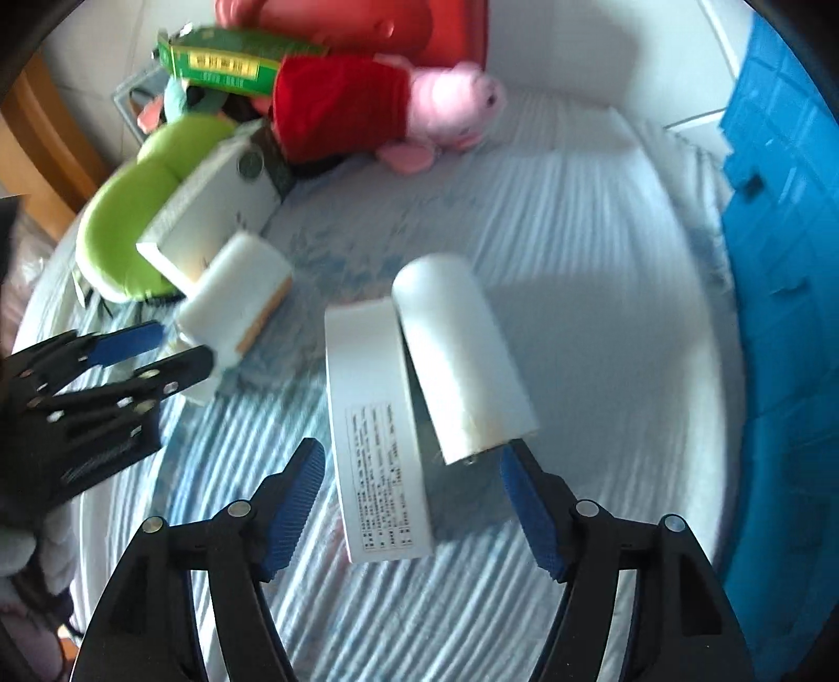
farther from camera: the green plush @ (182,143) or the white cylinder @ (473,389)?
the green plush

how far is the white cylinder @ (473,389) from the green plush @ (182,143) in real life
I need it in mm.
314 mm

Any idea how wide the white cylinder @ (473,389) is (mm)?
47 mm

